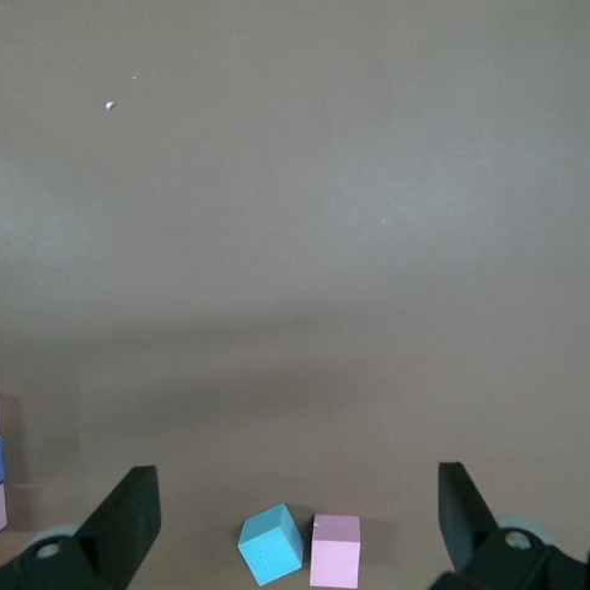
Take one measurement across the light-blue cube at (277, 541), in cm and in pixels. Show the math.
Physical size ≈ 7.3 cm
Opposite edges: (244, 557), (297, 532)
Apparent size = √((297 − 244)² + (557 − 532)²) = 59 px
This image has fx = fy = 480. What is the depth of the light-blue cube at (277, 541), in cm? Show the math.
Distance from the camera = focal length × physical size ÷ apparent size = 480 × 7.3 ÷ 59 = 59.4 cm
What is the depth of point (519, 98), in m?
0.573
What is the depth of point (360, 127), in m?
0.581
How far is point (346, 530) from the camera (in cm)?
60.5
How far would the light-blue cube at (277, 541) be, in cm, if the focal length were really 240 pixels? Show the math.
Distance from the camera = focal length × physical size ÷ apparent size = 240 × 7.3 ÷ 59 = 29.7 cm
